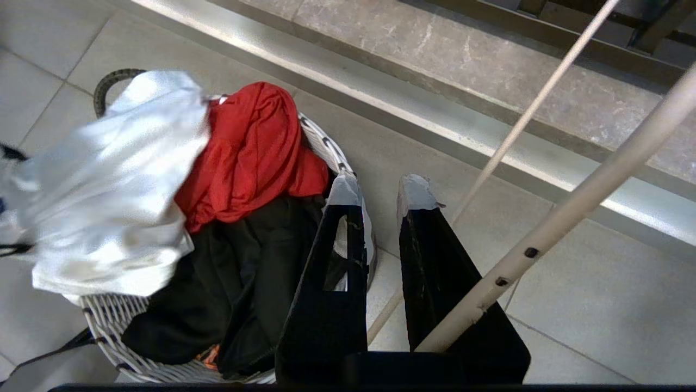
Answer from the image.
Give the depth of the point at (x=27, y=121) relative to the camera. Roughly 908 mm.
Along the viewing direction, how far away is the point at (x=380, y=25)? Roughly 498 mm.
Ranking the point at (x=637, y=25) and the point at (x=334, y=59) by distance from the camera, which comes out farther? The point at (x=334, y=59).
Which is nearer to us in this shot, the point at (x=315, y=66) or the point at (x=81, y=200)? The point at (x=81, y=200).
